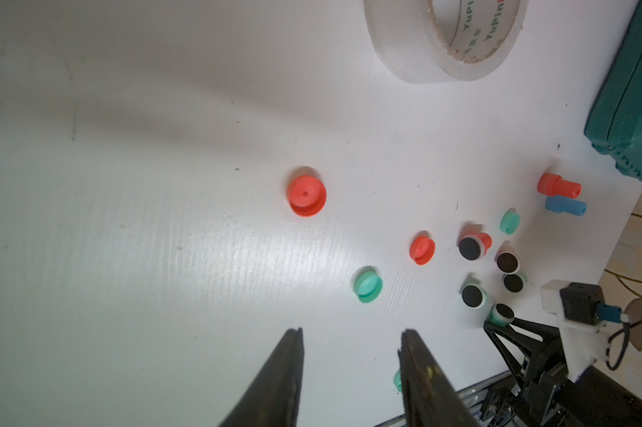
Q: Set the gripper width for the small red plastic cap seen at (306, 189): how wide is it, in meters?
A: About 0.026 m across.
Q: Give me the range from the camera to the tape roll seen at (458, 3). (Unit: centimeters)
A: 19.0 cm, roughly.
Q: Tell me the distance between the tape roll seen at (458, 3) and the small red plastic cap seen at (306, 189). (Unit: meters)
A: Roughly 0.173 m in a straight line.
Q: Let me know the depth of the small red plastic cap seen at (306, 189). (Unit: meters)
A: The camera is 0.173 m from the small red plastic cap seen at (306, 189).
